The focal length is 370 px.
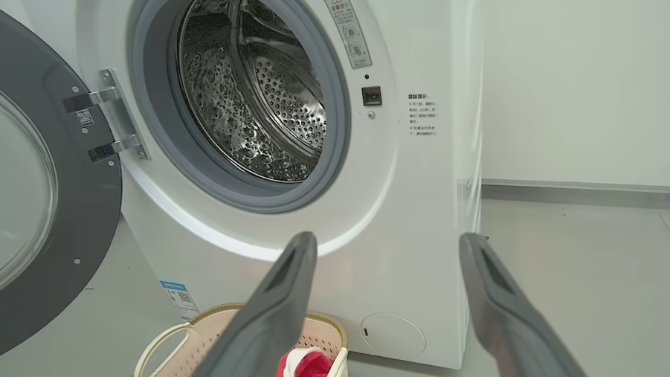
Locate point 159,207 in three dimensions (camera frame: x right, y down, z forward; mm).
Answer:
(-295, 32, 643)

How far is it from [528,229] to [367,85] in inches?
28.98

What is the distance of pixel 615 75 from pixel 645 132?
0.16m

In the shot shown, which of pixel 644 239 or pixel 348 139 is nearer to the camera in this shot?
pixel 348 139

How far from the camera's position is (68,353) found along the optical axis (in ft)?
2.71

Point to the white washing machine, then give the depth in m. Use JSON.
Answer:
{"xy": [417, 240], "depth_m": 0.476}

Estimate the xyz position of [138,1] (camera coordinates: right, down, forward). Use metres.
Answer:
(-0.247, -0.234, 0.512)

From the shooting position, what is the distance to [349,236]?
521mm

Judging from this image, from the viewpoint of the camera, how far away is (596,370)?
53.6cm

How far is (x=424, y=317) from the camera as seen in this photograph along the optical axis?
0.53 meters

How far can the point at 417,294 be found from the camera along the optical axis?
0.52 m

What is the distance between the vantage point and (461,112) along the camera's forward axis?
428 millimetres

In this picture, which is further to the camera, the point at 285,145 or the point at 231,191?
the point at 285,145

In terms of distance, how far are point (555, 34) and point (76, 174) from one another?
0.98 m

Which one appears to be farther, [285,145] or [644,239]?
[644,239]

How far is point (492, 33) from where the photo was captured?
895 mm

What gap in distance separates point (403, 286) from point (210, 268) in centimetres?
35.6

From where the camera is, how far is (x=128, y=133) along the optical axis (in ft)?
2.01
